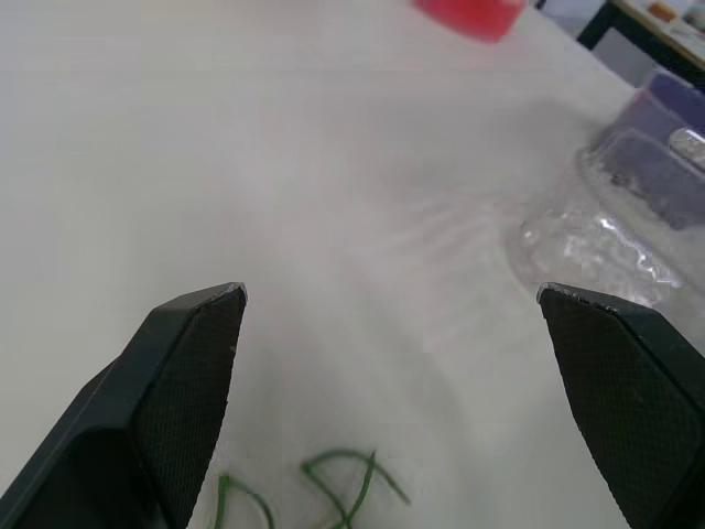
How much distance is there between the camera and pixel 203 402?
0.075 m

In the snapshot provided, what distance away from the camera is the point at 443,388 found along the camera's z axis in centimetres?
20.4

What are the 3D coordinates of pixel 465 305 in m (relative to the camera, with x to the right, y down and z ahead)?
(0.063, 0.022, 0.245)

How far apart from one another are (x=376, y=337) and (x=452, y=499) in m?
0.074

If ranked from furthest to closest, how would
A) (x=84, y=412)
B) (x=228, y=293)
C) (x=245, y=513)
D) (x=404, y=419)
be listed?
(x=404, y=419), (x=245, y=513), (x=228, y=293), (x=84, y=412)

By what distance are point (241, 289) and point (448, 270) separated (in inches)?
7.06

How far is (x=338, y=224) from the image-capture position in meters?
0.244

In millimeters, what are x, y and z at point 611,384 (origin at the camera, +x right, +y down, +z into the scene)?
(44, 20, 74)

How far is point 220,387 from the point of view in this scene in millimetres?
85

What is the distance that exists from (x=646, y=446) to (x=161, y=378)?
73 millimetres

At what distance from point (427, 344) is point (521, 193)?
0.183 m

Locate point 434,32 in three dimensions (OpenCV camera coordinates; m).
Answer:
(0.094, -0.274, 0.504)

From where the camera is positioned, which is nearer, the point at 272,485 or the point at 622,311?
the point at 622,311

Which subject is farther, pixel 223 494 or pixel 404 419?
pixel 404 419

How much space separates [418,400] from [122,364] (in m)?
0.153

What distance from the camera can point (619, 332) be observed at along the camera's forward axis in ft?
0.238

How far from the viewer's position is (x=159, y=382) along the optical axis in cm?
6.1

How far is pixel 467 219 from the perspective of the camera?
29.6 cm

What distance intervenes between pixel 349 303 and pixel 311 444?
7.1cm

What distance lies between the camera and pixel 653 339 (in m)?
0.068

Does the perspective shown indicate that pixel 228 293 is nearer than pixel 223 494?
Yes

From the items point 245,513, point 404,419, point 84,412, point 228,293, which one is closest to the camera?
point 84,412

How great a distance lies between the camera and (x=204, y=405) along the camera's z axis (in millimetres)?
76
